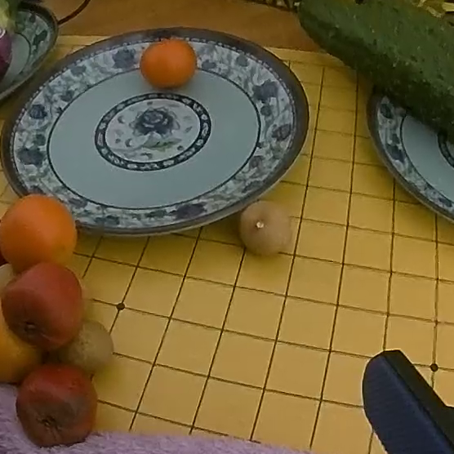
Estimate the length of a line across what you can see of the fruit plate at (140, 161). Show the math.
Actual span ≈ 17.5 cm
Edge pixels: (1, 151), (307, 112)
Apparent span = √((307 − 1)² + (151 − 112)²) = 308 px
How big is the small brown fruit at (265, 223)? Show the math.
Actual span ≈ 2.4 cm
Edge pixels: (265, 201), (265, 255)
Apparent span = 255 − 201 = 54 px
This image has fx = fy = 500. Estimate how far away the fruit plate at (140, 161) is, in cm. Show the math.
Depth = focal length × actual span / apparent span = 500 × 17.5 / 308 = 28.4 cm
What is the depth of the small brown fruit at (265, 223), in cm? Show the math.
Depth = focal length × actual span / apparent span = 500 × 2.4 / 54 = 22.2 cm
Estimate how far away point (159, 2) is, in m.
0.42
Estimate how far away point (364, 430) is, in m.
0.17
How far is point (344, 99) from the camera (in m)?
0.30
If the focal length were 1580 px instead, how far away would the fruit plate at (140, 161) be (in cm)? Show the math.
Depth = focal length × actual span / apparent span = 1580 × 17.5 / 308 = 89.8 cm
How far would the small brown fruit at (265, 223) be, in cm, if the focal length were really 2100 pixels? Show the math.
Depth = focal length × actual span / apparent span = 2100 × 2.4 / 54 = 93.3 cm
